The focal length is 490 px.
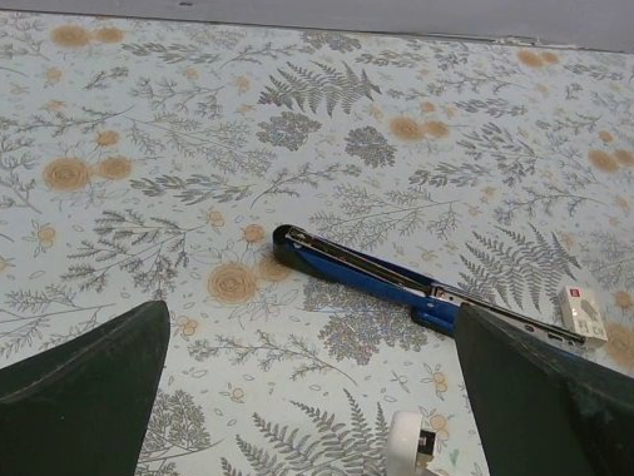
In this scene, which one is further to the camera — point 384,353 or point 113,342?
point 384,353

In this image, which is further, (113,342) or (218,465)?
(218,465)

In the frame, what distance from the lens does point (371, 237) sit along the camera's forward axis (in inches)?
18.43

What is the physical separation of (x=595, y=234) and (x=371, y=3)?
0.414m

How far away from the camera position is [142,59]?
54.8 cm

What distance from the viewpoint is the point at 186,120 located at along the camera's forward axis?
50.7 cm

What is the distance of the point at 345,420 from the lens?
0.362m

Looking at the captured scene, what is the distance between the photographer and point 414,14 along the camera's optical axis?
2.295 feet

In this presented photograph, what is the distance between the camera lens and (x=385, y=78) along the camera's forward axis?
621mm

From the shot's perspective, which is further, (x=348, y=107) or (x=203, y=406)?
(x=348, y=107)

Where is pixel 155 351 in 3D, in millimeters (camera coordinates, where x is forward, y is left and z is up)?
(138, 46, -32)

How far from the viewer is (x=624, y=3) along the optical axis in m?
0.760

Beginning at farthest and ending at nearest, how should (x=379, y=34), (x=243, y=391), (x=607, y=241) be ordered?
(x=379, y=34), (x=607, y=241), (x=243, y=391)

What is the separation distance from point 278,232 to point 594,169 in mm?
423

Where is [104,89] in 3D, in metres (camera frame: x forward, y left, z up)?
(0.510, 0.219, 0.153)

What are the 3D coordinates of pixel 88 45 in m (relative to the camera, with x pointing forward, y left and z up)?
(0.544, 0.251, 0.211)

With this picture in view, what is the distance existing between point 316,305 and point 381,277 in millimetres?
59

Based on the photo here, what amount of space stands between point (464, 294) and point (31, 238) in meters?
0.362

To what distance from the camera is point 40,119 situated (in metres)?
0.469

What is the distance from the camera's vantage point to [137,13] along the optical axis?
0.606m

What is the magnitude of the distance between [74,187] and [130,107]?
11.6 centimetres

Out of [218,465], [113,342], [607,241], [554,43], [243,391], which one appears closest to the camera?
[113,342]

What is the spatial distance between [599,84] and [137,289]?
2.305ft
